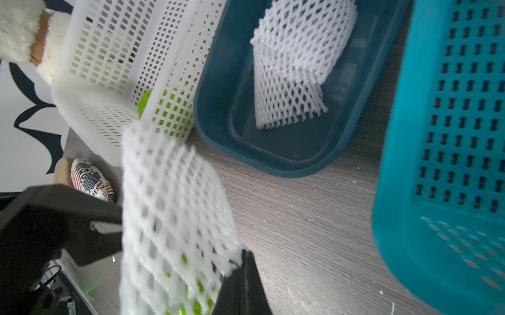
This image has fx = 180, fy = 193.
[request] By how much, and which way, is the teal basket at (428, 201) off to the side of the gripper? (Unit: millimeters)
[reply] right by 160
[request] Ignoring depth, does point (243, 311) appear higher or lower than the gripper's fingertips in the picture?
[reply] lower
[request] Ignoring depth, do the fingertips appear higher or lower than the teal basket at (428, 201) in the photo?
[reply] lower
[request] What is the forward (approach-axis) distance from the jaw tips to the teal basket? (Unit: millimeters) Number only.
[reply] 61
